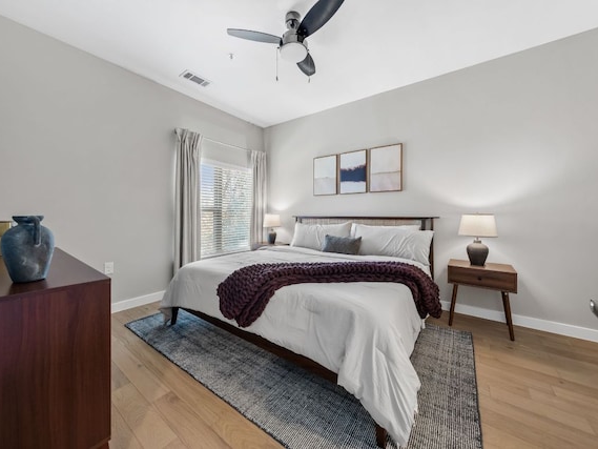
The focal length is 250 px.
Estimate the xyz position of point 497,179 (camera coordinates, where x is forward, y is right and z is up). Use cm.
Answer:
(279, 210, 48)

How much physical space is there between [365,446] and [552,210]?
2.76 metres

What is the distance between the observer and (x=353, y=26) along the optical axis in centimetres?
222

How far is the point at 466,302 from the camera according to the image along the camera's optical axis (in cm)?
295

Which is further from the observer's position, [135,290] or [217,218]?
[217,218]

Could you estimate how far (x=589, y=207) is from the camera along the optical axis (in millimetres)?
2408

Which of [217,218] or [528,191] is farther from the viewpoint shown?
[217,218]

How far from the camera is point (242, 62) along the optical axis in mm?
2712

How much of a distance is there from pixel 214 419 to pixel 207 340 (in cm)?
88

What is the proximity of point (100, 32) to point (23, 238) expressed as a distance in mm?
2454

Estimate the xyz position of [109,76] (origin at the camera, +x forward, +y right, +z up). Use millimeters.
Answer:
(2654, -2080, 1623)

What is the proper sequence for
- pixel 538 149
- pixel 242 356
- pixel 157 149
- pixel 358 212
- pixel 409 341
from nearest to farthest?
1. pixel 409 341
2. pixel 242 356
3. pixel 538 149
4. pixel 157 149
5. pixel 358 212

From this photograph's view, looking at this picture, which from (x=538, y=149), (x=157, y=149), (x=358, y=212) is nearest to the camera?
(x=538, y=149)

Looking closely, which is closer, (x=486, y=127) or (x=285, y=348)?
(x=285, y=348)

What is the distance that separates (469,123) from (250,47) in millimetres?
2504

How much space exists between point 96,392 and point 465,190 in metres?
3.49

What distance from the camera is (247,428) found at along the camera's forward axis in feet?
4.47

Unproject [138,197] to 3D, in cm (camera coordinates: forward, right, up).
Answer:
(293, -194, 33)

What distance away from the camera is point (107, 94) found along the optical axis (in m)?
2.64

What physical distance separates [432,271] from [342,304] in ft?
7.06

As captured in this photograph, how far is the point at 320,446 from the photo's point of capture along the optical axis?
4.16 feet

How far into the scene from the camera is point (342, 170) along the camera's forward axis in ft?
12.4

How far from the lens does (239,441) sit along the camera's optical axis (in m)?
1.29
